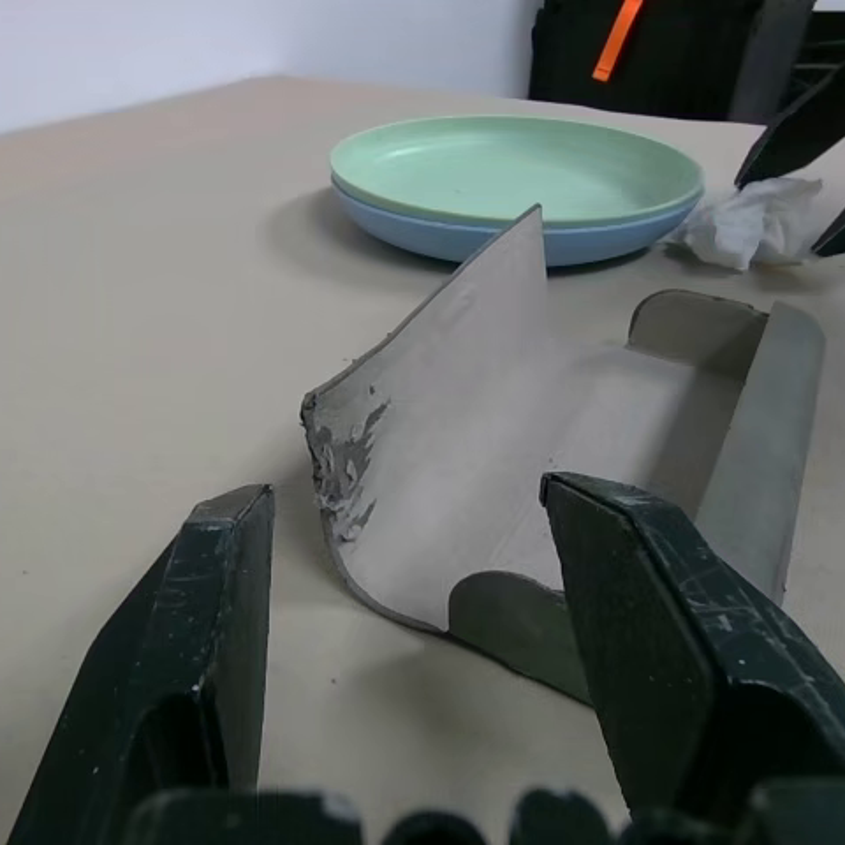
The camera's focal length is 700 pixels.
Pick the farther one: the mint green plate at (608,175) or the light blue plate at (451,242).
mint green plate

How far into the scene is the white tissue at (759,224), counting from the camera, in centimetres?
29.2

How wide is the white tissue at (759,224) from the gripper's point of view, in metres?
0.030

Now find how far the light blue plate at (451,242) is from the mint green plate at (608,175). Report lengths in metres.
0.159

